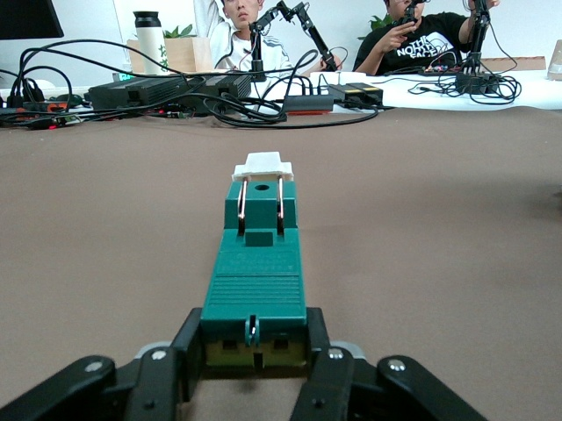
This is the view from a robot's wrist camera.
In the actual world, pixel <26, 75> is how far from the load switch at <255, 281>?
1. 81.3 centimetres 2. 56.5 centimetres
1
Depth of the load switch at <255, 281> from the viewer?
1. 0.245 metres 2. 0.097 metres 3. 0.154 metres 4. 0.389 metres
3
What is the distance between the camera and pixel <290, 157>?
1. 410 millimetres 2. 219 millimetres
1
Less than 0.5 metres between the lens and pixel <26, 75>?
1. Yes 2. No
2
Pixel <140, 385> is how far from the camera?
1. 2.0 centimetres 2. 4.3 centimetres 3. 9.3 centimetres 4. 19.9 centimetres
3
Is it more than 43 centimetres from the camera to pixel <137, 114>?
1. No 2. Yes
2
